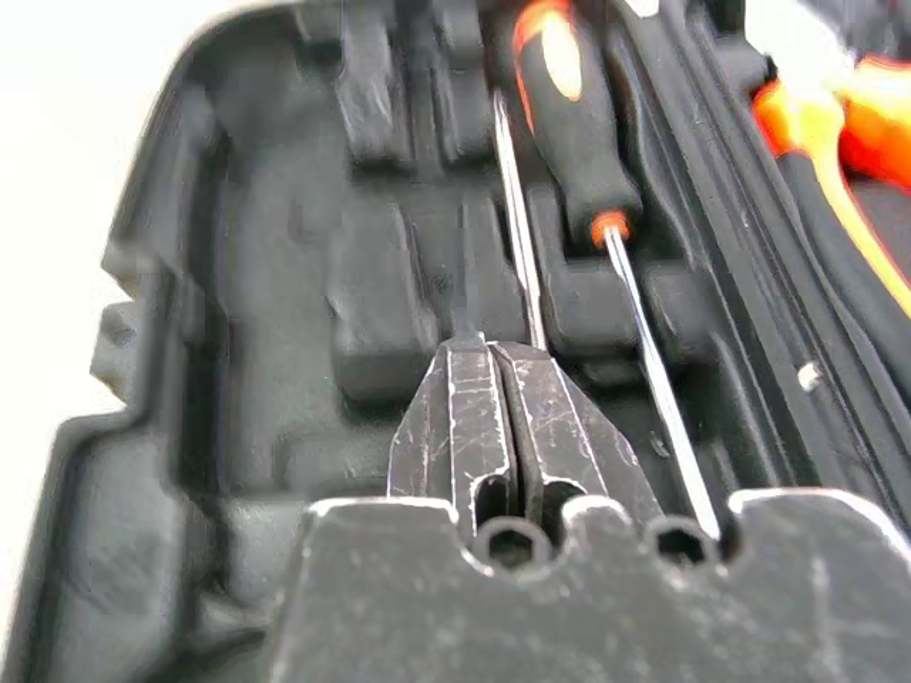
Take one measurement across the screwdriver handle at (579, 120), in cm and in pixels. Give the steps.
Real size ≈ 2.2 cm
Edges: (533, 133), (614, 111)
Size in pixels = √((614 − 533)² + (133 − 111)²) = 84 px
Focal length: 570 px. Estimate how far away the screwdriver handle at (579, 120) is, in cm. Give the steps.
Distance = focal length × real size ÷ size in pixels = 570 × 2.2 ÷ 84 = 14.9 cm
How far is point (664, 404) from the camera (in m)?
0.105
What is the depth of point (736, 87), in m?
0.150
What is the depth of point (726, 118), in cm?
14.2
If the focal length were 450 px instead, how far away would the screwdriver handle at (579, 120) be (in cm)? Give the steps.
Distance = focal length × real size ÷ size in pixels = 450 × 2.2 ÷ 84 = 11.8 cm
